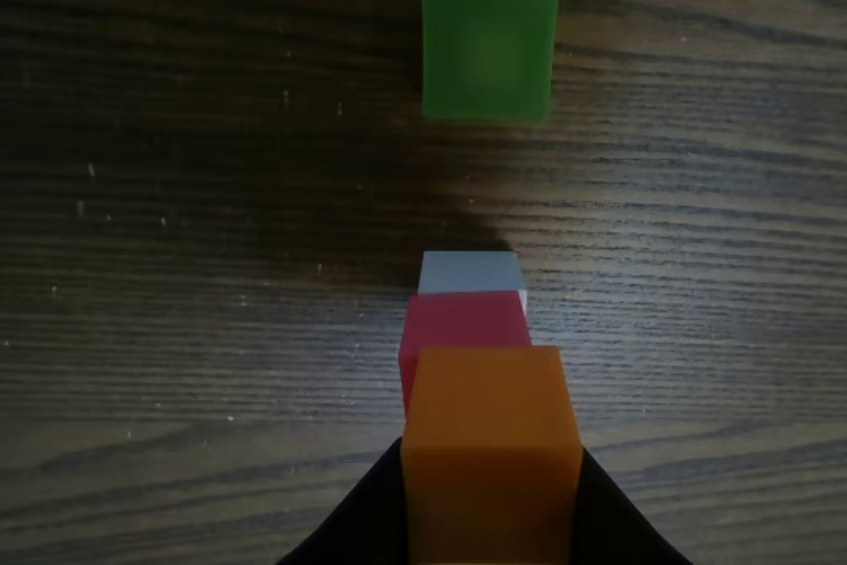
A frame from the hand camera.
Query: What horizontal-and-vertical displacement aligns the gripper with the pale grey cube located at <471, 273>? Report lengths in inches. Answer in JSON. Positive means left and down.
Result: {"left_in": 0.2, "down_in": -0.8}
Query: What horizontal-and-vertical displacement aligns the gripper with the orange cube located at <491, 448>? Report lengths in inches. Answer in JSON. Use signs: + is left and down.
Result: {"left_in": -0.1, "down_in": -0.8}
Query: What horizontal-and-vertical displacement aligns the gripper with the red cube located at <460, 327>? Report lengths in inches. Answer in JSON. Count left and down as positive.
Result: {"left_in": 0.2, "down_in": -0.7}
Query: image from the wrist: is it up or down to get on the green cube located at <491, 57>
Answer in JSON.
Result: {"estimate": "up"}
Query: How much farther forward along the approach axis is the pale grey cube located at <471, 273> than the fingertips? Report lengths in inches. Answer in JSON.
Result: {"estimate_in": 1.8}
